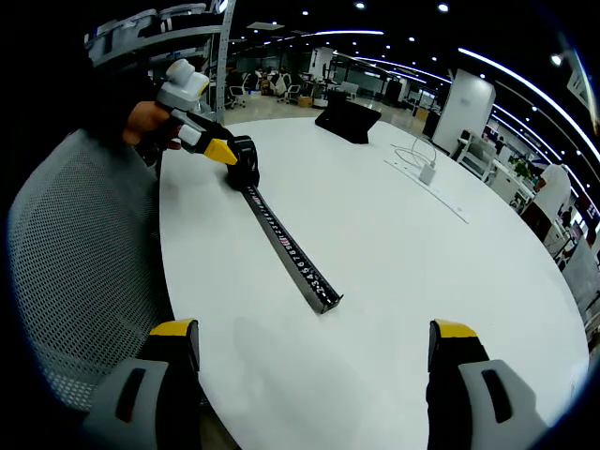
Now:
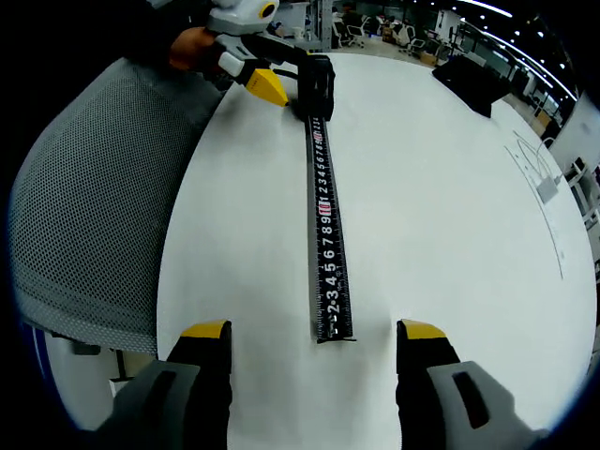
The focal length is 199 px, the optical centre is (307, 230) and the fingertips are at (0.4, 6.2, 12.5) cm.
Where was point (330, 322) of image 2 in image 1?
[322, 296]
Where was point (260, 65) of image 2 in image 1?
[212, 136]
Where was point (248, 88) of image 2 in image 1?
[207, 155]
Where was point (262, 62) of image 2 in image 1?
[211, 134]
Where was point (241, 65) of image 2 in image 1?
[198, 136]
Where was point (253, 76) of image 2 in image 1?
[211, 144]
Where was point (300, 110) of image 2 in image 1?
[234, 183]
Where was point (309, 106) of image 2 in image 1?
[243, 178]
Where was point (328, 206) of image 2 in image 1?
[286, 241]
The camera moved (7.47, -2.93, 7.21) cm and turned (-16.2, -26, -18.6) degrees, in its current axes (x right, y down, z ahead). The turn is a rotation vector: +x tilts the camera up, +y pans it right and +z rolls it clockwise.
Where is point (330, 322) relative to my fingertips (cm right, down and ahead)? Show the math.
In image 1: (322, 296)
Lens distortion: small
With the camera's turn undone = (322, 296) rotated by (16.2, 26, 18.6) degrees = (402, 259)
Disparity in x = 402 - 330 = 72 px
Pixels from centre = 402 - 307 = 95 px
Depth = (focal length * move right - pixels from centre * move ahead) / disparity = (199 * 7.47 - 95 * 7.21) / 72 = (1486.53 - 684.95) / 72 = 801.58 / 72 = 11.1 cm
Right of the camera ≈ 1.4 cm
Down from the camera ≈ 5.5 cm
From the fingertips = (right, down, depth) - fingertips = (1.4, 5.5, 11.1) - (0.4, 6.2, 12.5) = (1.0, -0.7, -1.4) cm
Would the fingertips close on that exact spot? yes
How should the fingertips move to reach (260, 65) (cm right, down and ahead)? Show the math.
In image 1: (212, 136)
Lens distortion: large, but it mostly cancels out here
With the camera's turn undone = (212, 136) rotated by (16.2, 26, 18.6) degrees = (347, 50)
Disparity in x = 347 - 260 = 87 px
Pixels from centre = 347 - 307 = 40 px
Depth = (focal length * move right - pixels from centre * move ahead) / disparity = (199 * 7.47 - 40 * 7.21) / 87 = (1486.53 - 288.4) / 87 = 1198.13 / 87 = 13.8 cm
Right of the camera ≈ -4.6 cm
Down from the camera ≈ -15.9 cm
From the fingertips = (right, down, depth) - fingertips = (-4.6, -15.9, 13.8) - (0.4, 6.2, 12.5) = (-5.0, -22.1, 1.3) cm
Would the fingertips close on that exact spot? no
